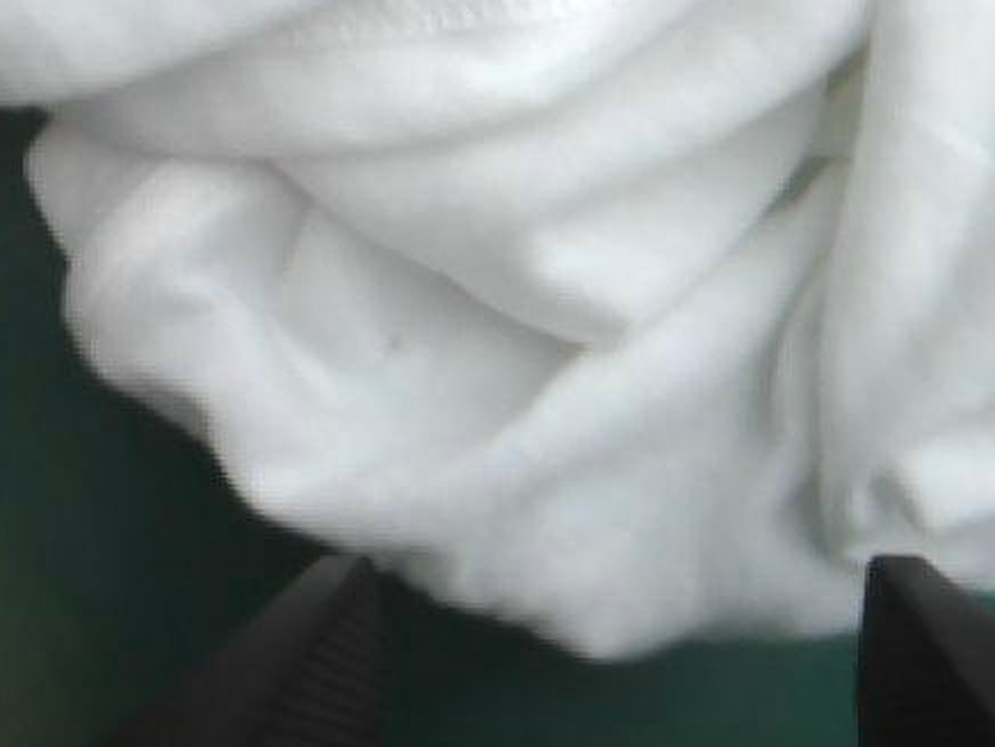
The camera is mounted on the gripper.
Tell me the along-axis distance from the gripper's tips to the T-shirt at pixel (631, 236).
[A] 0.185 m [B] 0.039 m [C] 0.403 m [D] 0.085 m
B
